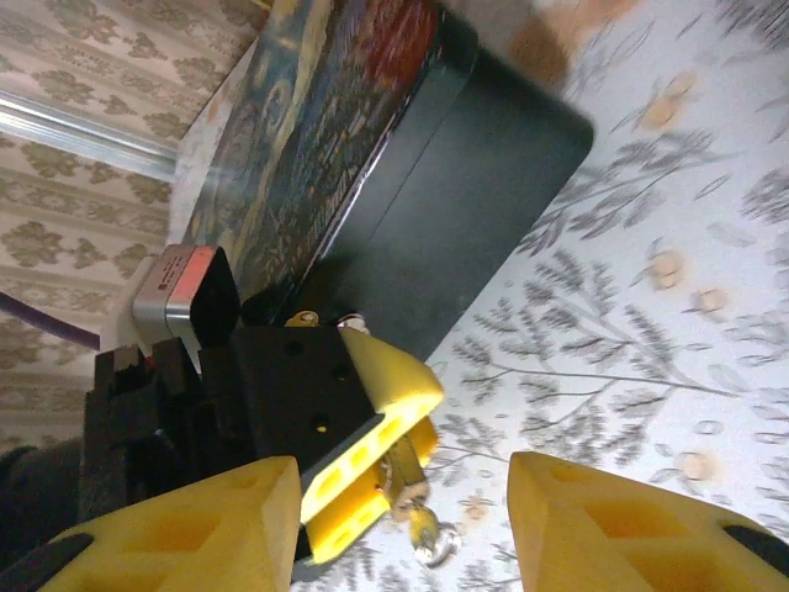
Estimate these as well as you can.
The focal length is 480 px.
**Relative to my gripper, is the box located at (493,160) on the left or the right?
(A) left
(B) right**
(B)

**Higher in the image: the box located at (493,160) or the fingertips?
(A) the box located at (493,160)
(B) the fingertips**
(A)

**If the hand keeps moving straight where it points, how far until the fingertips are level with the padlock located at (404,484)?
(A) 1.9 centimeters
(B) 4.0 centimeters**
(B)

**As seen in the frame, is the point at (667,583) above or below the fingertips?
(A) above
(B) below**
(B)

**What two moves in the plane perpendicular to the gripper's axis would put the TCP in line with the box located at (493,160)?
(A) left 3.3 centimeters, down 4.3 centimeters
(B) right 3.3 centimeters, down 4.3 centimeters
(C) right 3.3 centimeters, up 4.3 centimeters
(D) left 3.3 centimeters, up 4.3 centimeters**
(C)

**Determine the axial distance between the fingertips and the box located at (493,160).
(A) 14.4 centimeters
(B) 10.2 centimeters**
(B)

